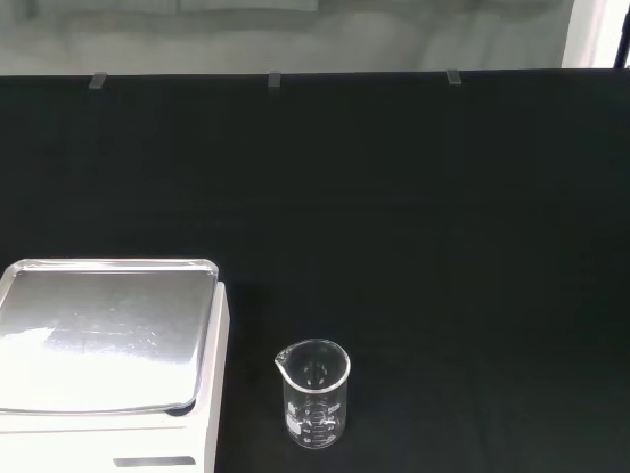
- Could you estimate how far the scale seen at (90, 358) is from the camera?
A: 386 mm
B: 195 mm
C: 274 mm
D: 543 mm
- D
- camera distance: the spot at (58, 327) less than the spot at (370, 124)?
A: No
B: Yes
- B
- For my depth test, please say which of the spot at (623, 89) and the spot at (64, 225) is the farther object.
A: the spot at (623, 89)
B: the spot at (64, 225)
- A
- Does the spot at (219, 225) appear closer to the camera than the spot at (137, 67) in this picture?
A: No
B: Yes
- B
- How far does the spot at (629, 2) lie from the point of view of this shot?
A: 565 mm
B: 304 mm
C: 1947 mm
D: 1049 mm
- D
